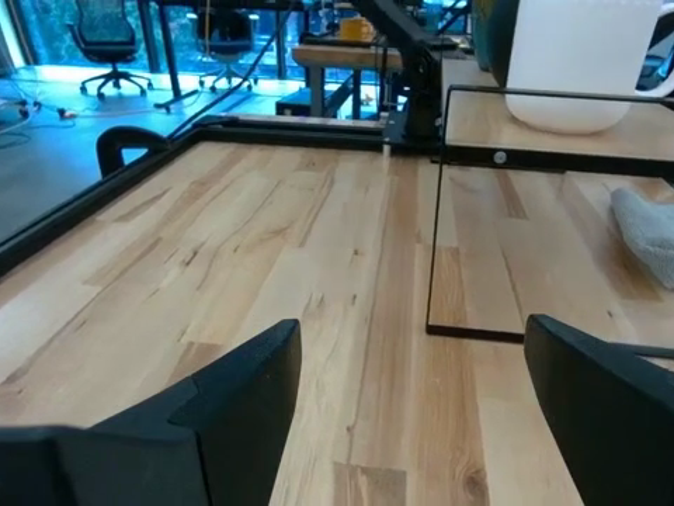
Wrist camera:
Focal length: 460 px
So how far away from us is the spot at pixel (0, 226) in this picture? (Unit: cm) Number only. 232.0
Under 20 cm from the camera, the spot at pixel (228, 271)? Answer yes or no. No.
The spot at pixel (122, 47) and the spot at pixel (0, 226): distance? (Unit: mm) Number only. 2513
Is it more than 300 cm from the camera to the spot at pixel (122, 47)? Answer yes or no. Yes.
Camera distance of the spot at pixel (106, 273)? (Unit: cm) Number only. 42.5
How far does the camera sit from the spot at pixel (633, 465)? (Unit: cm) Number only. 6.6
